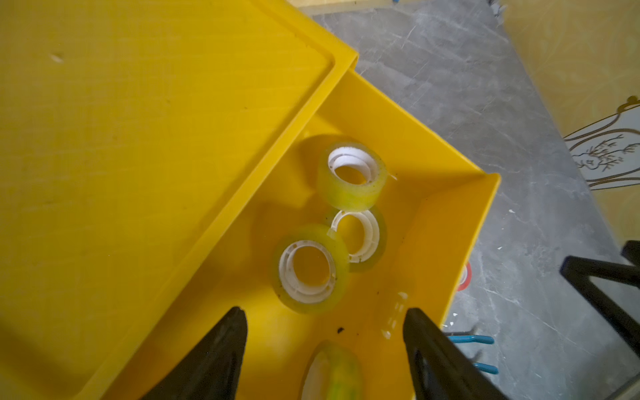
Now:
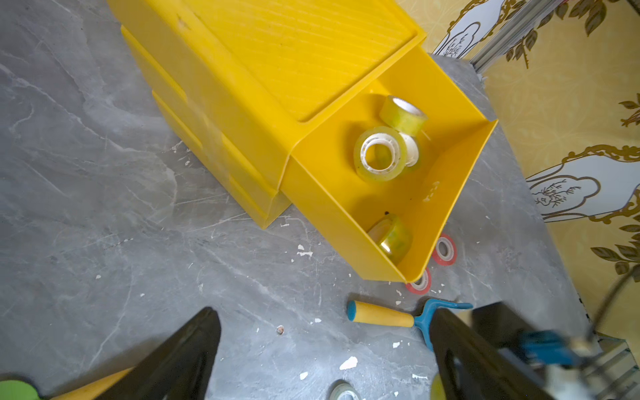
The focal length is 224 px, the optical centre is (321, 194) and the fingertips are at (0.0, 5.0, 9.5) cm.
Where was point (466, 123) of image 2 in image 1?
[449, 172]
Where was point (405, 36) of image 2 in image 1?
[315, 70]
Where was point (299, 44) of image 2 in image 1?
[88, 185]
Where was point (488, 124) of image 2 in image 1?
[485, 177]
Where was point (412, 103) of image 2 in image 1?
[364, 145]
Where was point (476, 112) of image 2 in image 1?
[461, 160]
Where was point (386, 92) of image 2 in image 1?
[328, 131]
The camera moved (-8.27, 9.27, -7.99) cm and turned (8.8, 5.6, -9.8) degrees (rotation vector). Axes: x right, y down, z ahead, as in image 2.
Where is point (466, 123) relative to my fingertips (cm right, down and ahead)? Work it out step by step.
Match in image 1: (449, 172)
Lens distortion: small
With the camera's turn undone = (449, 172) rotated by (-8.8, -5.6, 9.8) degrees = (421, 226)
Shift in y = 226 − 123 = 103 px
Pixels from centre = 226 − 194 = 32 px
Depth = (focal length × move down − pixels from centre × move ahead) ÷ shift = (224 × 9.27 − 32 × (-7.99)) ÷ 103 = (2076.48 − (-255.68)) ÷ 103 = 2332.16 ÷ 103 = 22.6 cm
Right of the camera ≈ 14.6 cm
Down from the camera ≈ -6.7 cm
From the fingertips = (right, down, depth) − fingertips = (14.6, -6.7, 22.6) − (0.0, 5.0, 9.5) = (14.6, -11.7, 13.1) cm
Between the fingers? no
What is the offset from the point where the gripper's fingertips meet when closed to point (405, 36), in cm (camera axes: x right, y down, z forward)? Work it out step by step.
Match in image 1: (315, 70)
Lens distortion: small
With the camera's turn undone = (315, 70) rotated by (-8.8, -5.6, 9.8) degrees = (311, 110)
Shift in x = 311 − 405 = -94 px
Pixels from centre = 311 − 321 = -10 px
Depth = (focal length × move right − pixels from centre × move ahead) ÷ shift = (224 × (-8.27) − (-10) × (-7.99)) ÷ (-94) = (-1852.48 − 79.9) ÷ (-94) = -1932.38 ÷ (-94) = 20.6 cm
Right of the camera ≈ 7.7 cm
Down from the camera ≈ -13.7 cm
From the fingertips = (right, down, depth) − fingertips = (7.7, -13.7, 20.6) − (0.0, 5.0, 9.5) = (7.7, -18.7, 11.1) cm
Between the fingers? no
